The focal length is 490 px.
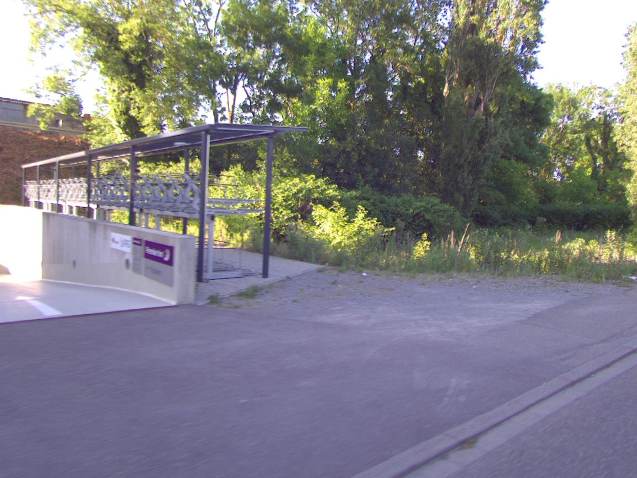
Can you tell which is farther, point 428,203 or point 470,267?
point 428,203

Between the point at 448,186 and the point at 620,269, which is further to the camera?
the point at 448,186

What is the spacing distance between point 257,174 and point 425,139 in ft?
68.2

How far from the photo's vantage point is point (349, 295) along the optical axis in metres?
8.81

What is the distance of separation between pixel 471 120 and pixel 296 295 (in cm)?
3062

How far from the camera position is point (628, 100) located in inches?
1200

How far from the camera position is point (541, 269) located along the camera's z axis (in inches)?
600

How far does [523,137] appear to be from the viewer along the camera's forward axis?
48.9 metres

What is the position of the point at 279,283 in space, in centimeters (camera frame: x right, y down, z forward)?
(-76, 82, 942)

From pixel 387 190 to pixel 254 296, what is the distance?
89.8 ft

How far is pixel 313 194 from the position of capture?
22.9m

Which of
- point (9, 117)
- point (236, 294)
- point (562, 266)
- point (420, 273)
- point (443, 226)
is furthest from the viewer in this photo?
point (9, 117)

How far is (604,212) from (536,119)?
440 inches

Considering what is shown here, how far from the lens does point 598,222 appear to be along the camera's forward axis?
49.2 meters

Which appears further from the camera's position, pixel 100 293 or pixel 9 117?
pixel 9 117

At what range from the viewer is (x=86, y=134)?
32.1m

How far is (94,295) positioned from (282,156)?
765 inches

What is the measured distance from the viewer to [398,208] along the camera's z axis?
28.5 meters

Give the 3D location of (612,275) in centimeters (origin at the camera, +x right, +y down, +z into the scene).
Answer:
(794, 96, 1359)

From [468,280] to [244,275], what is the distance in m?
5.23

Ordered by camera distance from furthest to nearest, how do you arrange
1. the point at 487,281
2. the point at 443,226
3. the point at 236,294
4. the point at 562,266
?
the point at 443,226, the point at 562,266, the point at 487,281, the point at 236,294

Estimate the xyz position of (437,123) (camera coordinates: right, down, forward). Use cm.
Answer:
(1059, -988, 4341)

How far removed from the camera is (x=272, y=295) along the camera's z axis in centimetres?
824
